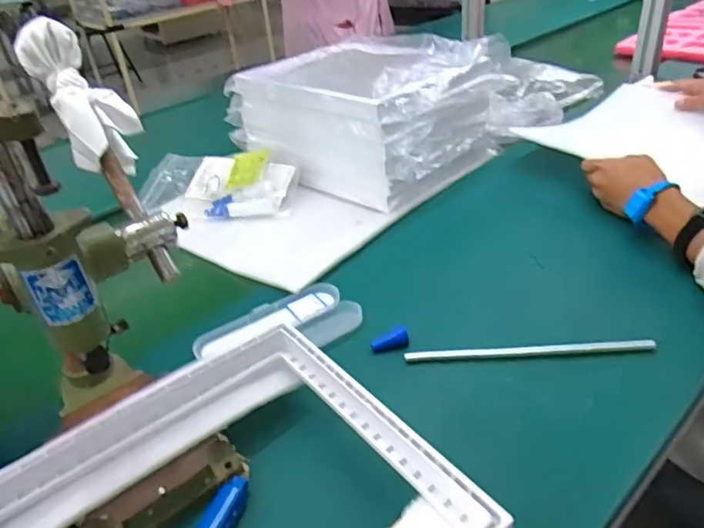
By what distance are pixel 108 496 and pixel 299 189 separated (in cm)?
53.6

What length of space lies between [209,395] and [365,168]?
1.370ft

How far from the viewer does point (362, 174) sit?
799 mm

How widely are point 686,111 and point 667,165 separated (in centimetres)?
14.4

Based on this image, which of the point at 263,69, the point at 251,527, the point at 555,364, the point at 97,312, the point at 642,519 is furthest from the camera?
the point at 642,519

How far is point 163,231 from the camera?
431mm

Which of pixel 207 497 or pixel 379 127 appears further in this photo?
pixel 379 127

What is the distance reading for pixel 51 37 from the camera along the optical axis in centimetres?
42.2

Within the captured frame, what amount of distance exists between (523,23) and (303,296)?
177.3 cm

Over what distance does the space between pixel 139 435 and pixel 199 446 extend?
5.0 cm

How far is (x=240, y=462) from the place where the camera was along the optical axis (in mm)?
478

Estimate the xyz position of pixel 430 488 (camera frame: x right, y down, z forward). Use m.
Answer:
(0.056, 0.160, 0.397)

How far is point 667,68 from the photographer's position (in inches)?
47.15

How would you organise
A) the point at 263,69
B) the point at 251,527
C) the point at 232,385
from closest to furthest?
1. the point at 251,527
2. the point at 232,385
3. the point at 263,69

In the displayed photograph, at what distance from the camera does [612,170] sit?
0.732 m

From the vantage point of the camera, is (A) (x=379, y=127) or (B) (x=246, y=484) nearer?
(B) (x=246, y=484)

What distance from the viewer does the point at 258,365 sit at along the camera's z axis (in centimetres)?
50.9

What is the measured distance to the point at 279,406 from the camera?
502mm

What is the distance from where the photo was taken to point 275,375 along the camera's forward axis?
0.508 metres

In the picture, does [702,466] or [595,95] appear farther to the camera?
[595,95]

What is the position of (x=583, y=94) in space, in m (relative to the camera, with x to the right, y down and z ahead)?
(0.453, -0.333, 1.091)

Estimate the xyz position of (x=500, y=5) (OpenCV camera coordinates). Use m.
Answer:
(0.544, -0.950, 2.044)

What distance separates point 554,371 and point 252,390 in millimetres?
295
